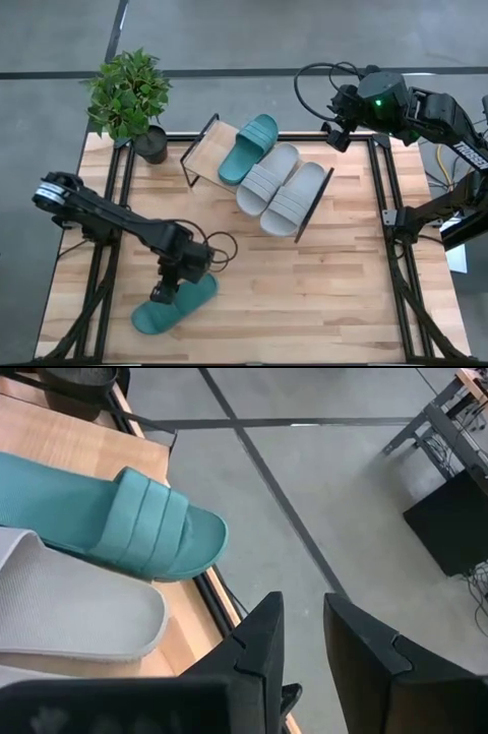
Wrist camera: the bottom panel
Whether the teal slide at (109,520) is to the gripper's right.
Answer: no
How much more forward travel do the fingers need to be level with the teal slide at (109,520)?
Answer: Around 0.200 m to go.
